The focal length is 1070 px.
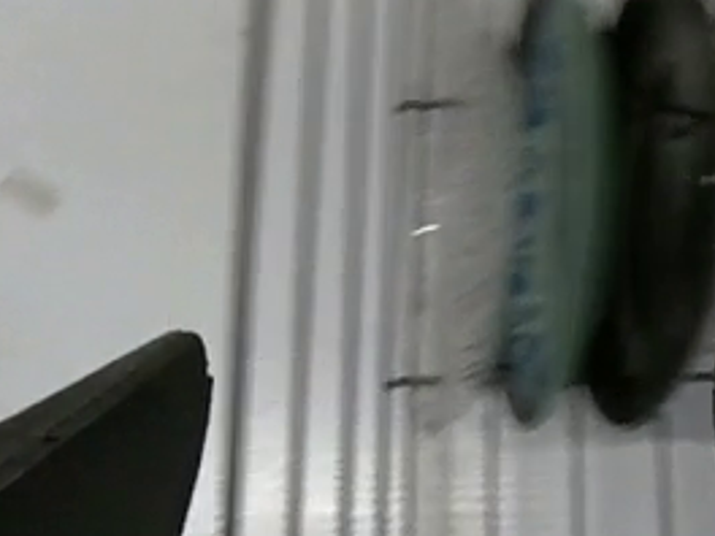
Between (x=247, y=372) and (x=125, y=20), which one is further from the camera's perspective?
(x=125, y=20)

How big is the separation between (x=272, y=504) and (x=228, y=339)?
0.067 metres

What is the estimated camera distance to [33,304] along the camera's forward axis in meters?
0.475

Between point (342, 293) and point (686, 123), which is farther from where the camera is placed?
point (342, 293)

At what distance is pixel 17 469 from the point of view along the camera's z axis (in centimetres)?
9.9

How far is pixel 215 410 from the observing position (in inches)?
17.27

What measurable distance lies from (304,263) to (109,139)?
4.36 inches

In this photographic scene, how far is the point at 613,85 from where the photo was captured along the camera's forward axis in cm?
28.9

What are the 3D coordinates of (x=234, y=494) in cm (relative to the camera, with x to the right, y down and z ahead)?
(-4.6, 8.7, 42.5)

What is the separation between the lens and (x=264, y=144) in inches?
18.04

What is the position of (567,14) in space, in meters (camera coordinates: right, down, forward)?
(0.059, -0.072, 0.293)

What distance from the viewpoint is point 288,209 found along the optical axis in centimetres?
44.8

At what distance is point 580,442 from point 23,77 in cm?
30.2

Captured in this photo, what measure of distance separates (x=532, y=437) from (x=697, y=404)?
62 mm

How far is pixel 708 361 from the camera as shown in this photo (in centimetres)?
37.9

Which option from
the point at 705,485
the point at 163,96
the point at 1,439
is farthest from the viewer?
the point at 163,96

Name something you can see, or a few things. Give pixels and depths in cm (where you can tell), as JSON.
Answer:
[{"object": "faint clear plate", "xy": [469, 217]}, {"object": "black plate", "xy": [670, 190], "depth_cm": 28.0}, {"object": "blue-green plate", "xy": [556, 190], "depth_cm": 28.7}, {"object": "rack", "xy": [253, 123], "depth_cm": 45.6}]

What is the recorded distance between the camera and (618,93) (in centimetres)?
29.2
